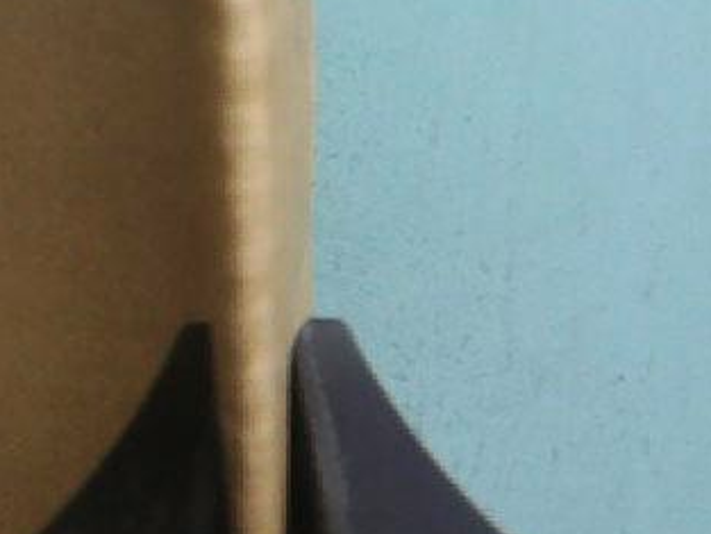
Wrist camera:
Can you tell how far the point at [341, 135] is from the camera? (in millimeters) Tell me briefly. The point at [341, 135] is at a depth of 491 millimetres.
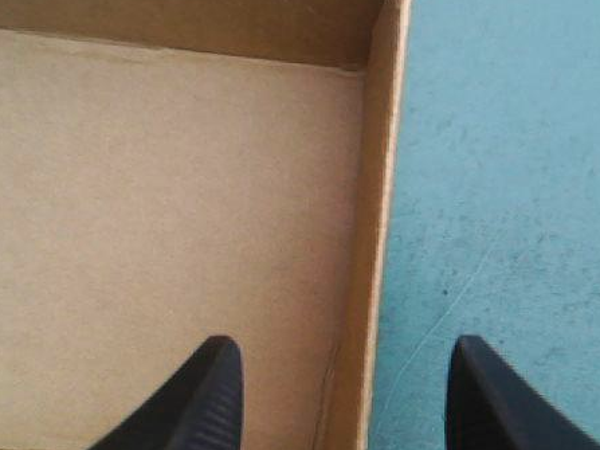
Can you tell how far the point at [30, 403] is from the camera? (in millimeters) Tell me briefly. The point at [30, 403] is at a depth of 283 millimetres.
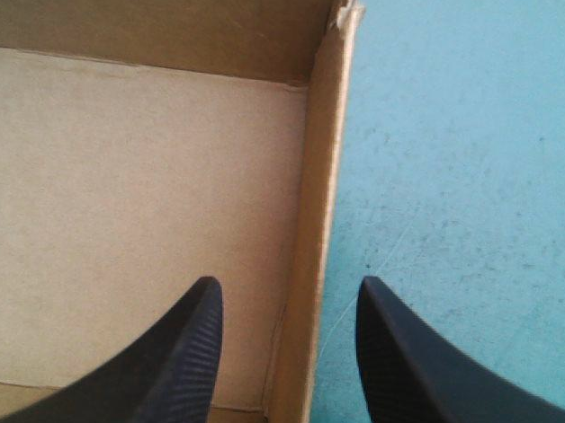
Can you tell how far the point at [77, 177] is from the camera? (in millimeters) Tell me briefly. The point at [77, 177] is at a depth of 237 millimetres.
